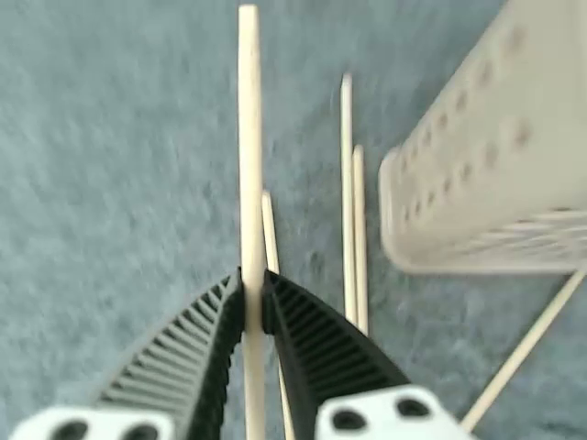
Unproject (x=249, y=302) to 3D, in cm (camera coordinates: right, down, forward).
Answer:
(-1.1, 2.5, 12.6)

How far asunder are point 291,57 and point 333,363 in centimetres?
15.6

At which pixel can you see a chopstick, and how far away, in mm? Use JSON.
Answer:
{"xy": [249, 137], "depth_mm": 119}

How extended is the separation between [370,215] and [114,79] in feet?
0.45

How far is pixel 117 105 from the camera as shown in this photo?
197mm

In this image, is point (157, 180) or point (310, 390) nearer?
point (310, 390)

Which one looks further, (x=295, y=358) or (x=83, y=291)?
(x=83, y=291)

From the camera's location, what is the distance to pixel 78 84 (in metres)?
0.20

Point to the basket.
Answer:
(496, 157)

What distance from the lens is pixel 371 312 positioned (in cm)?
20.0

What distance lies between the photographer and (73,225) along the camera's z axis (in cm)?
19.5

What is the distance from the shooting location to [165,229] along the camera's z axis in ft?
0.65

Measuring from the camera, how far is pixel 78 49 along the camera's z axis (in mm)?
197

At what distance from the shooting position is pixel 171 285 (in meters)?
0.20

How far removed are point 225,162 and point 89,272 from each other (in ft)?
0.27

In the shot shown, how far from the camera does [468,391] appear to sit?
0.20 m

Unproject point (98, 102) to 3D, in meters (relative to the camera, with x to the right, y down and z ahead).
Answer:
(-0.088, -0.055, 0.197)

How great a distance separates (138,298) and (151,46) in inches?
4.70
